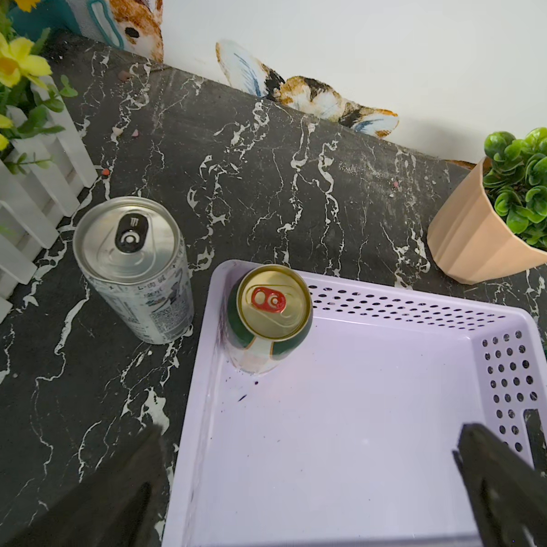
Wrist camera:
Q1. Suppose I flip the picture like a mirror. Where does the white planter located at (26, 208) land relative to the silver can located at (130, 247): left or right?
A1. Right.

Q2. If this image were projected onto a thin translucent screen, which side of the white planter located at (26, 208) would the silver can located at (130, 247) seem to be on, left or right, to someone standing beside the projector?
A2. Right.

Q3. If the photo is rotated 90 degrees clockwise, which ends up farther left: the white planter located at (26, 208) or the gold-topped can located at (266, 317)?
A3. The gold-topped can.

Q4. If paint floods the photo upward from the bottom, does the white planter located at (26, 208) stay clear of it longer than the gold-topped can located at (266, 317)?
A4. Yes.

